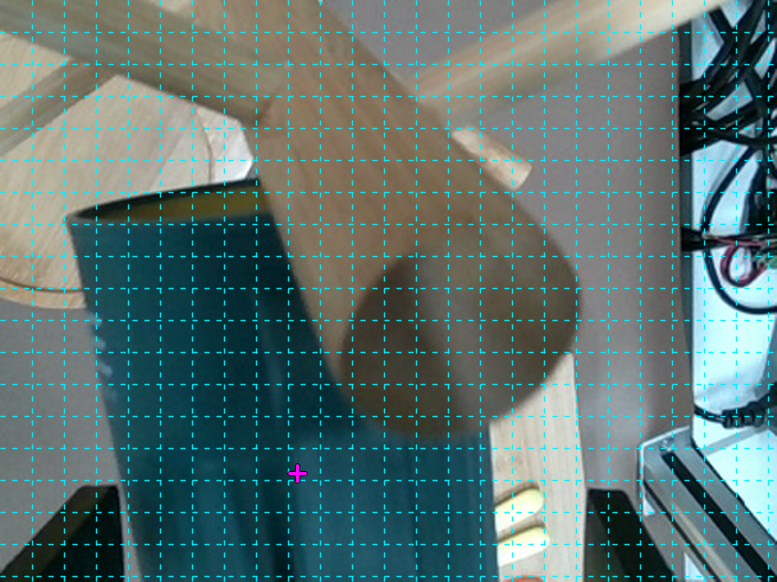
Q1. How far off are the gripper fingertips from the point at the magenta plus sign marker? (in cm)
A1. 6.9

